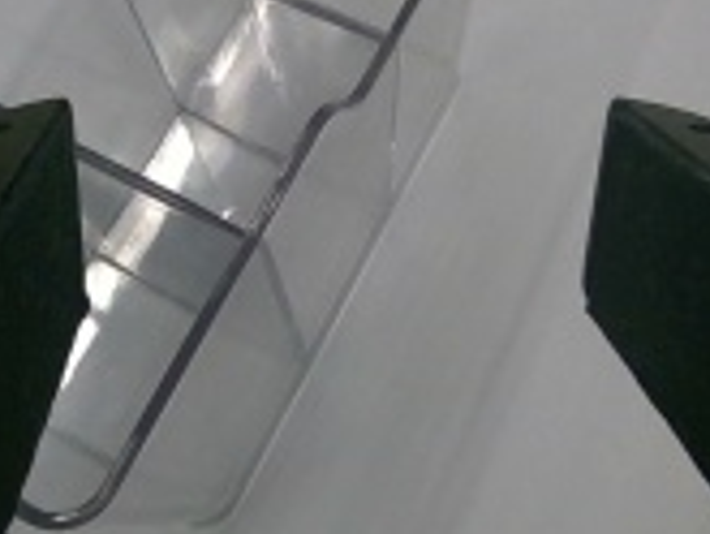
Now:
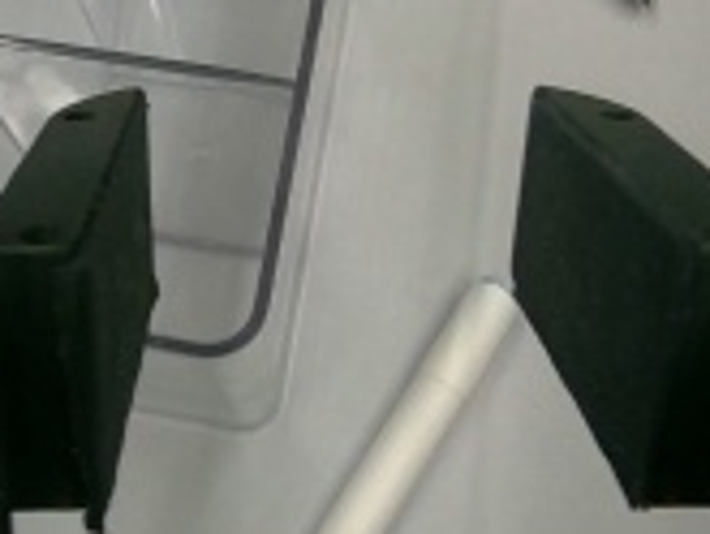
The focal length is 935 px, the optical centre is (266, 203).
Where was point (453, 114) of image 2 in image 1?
out of view
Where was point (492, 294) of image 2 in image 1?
out of view
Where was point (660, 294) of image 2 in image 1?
on the gripper
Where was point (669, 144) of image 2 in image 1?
on the gripper
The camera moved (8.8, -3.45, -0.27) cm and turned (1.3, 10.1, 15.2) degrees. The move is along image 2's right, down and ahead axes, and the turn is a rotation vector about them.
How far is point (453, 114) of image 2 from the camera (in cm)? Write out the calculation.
Match in image 1: out of view, so can't triangulate
Estimated depth ~ 24.5 cm
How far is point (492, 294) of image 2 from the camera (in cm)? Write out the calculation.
Match in image 1: out of view, so can't triangulate
Estimated depth ~ 21.7 cm
